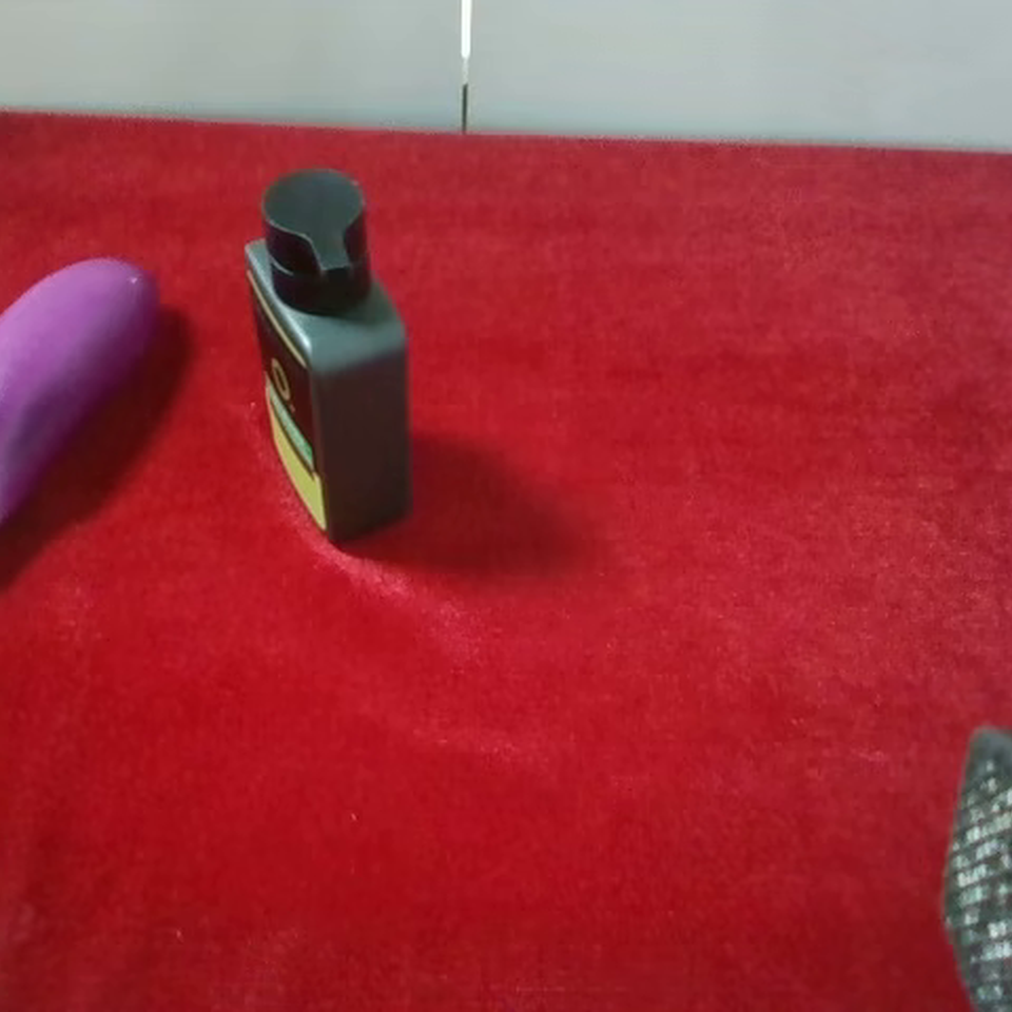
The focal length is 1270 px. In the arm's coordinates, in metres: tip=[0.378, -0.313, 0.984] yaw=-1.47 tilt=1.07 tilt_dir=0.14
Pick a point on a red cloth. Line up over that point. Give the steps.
Red cloth: at (688, 698)
Spot straight below the gripper: below the image
Error right in the image ≈ 0.070 m
Error up in the image ≈ 0.161 m
Image right, in the arm's axes = (cos(yaw), sin(yaw)) = (cos(-1.47), sin(-1.47)) = (0.101, -0.995)
Image up, in the arm's axes = (-sin(yaw), cos(yaw)) = (0.995, 0.101)
Move = error right × image right + error up × image up = 0.070 × (0.101, -0.995) + 0.161 × (0.995, 0.101) = (0.167, -0.053) m
Goal = tip + move = (0.378, -0.313) + (0.167, -0.053) = (0.545, -0.366) m
Length of the move = √(0.167² + (-0.053)²) = 0.175 m
Lined up before moving (within 0.02 m)? 0.175 ≥ 0.02, so no
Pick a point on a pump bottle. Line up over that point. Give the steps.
Pump bottle: at (334, 388)
Spot straight below the gripper: below the image
Error right in the image ≈ -0.038 m
Error up in the image ≈ 0.220 m
Image right, in the arm's axes = (cos(yaw), sin(yaw)) = (cos(-1.47), sin(-1.47)) = (0.101, -0.995)
Image up, in the arm's axes = (-sin(yaw), cos(yaw)) = (0.995, 0.101)
Move = error right × image right + error up × image up = -0.038 × (0.101, -0.995) + 0.220 × (0.995, 0.101) = (0.215, 0.060) m
Goal = tip + move = (0.378, -0.313) + (0.215, 0.060) = (0.593, -0.253) m
Length of the move = √(0.215² + 0.060²) = 0.223 m
Lined up before moving (within 0.02 m)? 0.223 ≥ 0.02, so no
